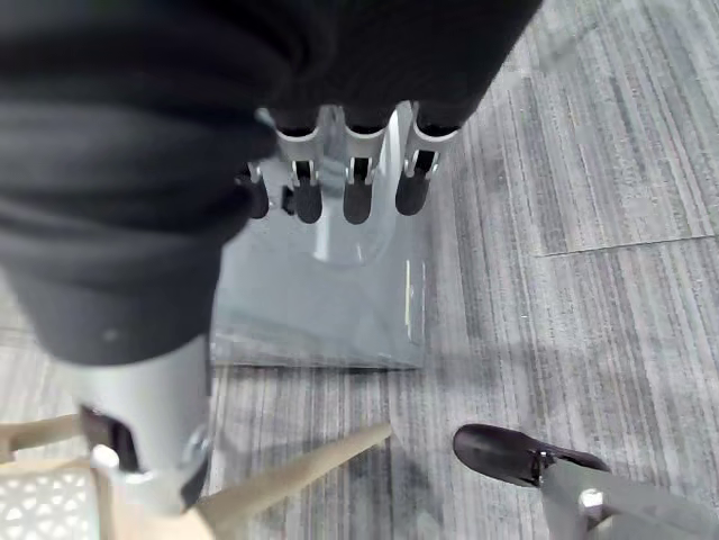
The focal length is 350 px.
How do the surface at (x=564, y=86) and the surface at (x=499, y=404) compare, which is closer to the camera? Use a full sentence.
Of the surface at (x=564, y=86) and the surface at (x=499, y=404), nearest the camera position is the surface at (x=499, y=404).
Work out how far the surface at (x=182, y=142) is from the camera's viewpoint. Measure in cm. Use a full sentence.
The surface at (x=182, y=142) appears at a camera distance of 5.5 cm.
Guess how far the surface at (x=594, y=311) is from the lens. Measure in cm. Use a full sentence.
From the look of it, the surface at (x=594, y=311) is 56.6 cm from the camera.
